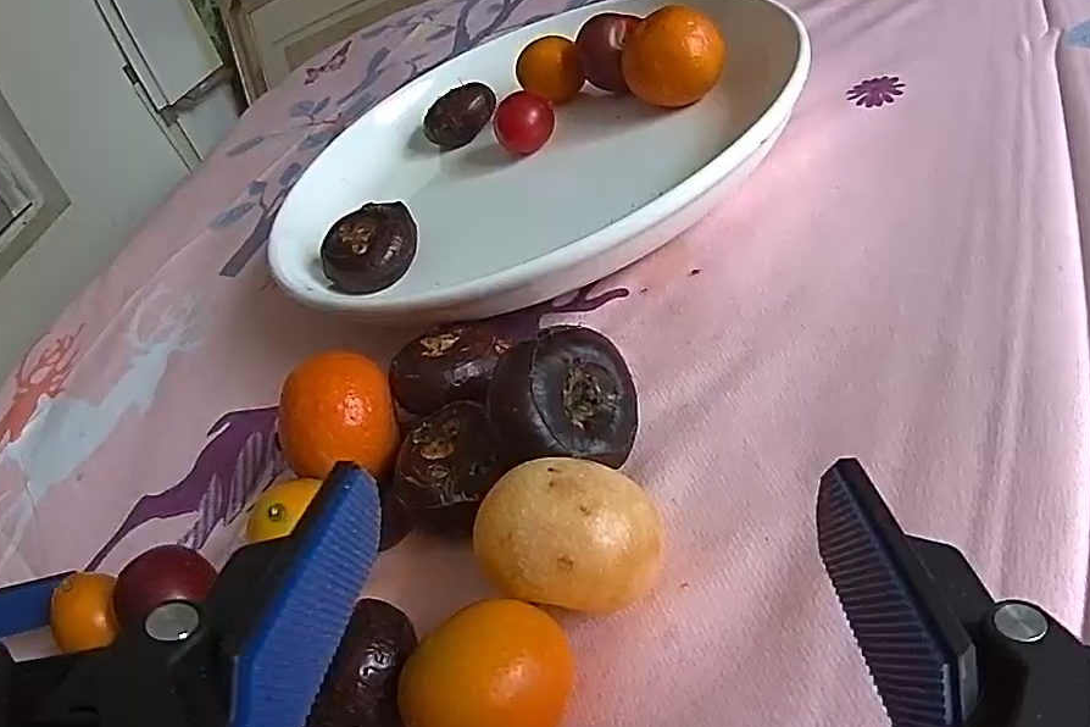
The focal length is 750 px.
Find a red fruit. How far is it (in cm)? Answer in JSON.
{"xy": [172, 572], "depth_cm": 18.1}
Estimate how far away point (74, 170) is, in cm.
116.9
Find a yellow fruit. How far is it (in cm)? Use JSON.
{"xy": [274, 500], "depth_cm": 18.5}
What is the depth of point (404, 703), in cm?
13.5
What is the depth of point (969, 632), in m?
0.07
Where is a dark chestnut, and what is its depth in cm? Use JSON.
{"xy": [559, 395], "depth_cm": 18.6}
